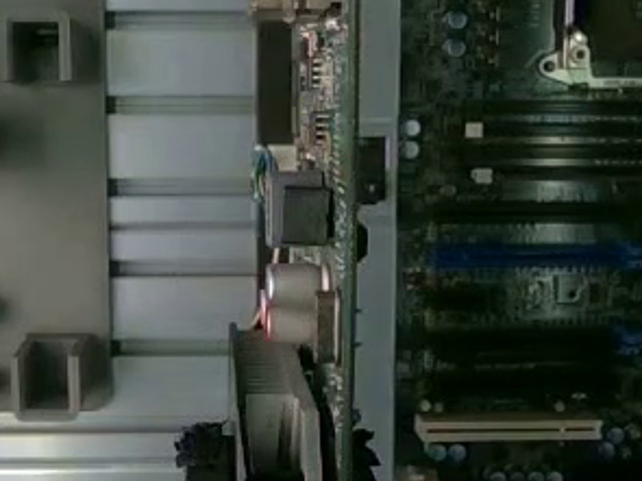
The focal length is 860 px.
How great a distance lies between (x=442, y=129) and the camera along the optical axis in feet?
1.318

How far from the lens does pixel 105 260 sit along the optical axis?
40.6 cm

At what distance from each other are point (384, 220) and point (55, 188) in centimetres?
20.6

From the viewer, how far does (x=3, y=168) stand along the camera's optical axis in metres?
0.393

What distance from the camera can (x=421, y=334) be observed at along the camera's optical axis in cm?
41.7

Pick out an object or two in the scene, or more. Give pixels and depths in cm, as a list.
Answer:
- gpu (286, 475): 12.5 cm
- motherboard (623, 247): 41.9 cm

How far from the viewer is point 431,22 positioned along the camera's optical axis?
0.395m

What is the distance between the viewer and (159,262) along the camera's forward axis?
0.415 meters

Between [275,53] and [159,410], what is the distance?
0.603 feet

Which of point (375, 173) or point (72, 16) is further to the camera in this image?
point (72, 16)

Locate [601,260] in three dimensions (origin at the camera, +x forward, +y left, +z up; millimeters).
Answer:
(420, -131, -9)

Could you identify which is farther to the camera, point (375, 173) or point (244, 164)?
point (244, 164)

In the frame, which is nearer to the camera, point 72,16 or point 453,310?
point 72,16

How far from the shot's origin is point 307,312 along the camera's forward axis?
0.496 ft

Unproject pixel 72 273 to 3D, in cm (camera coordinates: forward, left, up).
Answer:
(40.5, 12.0, -1.6)

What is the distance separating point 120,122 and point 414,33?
143mm

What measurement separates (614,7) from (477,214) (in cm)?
11.3

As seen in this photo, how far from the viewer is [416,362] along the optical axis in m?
0.419
